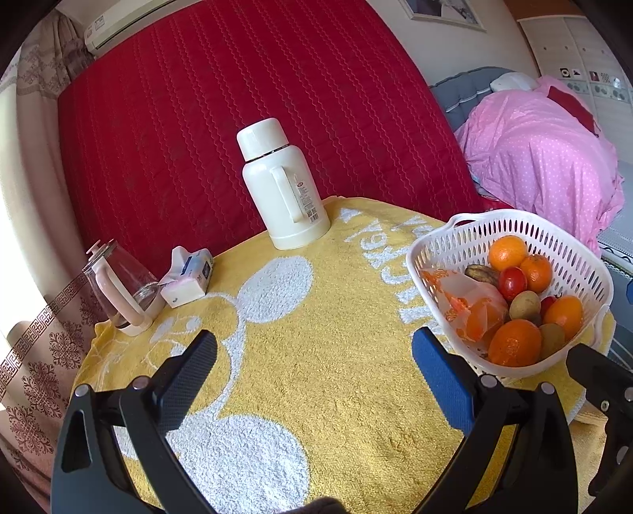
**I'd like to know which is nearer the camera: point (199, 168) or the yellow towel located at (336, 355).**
The yellow towel located at (336, 355)

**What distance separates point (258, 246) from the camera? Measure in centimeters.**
Approx. 52.4 cm

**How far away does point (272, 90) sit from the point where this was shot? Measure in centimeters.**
Approx. 77.4 cm

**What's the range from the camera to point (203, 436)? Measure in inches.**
Approx. 7.2 in

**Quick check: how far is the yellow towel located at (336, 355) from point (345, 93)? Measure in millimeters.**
Approx. 976 mm

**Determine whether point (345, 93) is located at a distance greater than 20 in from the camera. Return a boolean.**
True

